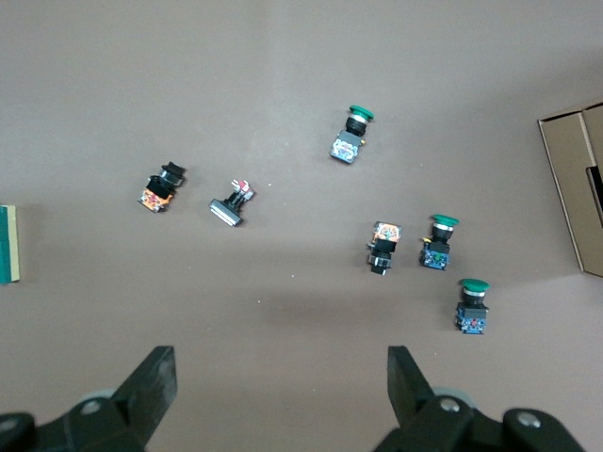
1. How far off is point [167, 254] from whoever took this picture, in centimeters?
56.6 cm
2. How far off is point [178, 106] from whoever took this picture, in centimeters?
54.3 cm
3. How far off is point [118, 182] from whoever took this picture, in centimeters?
55.7 cm
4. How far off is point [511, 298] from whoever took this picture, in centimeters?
55.6 cm
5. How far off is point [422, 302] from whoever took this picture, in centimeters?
56.1 cm
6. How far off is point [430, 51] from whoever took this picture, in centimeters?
52.5 cm
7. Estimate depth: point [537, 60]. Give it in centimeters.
52.1 cm
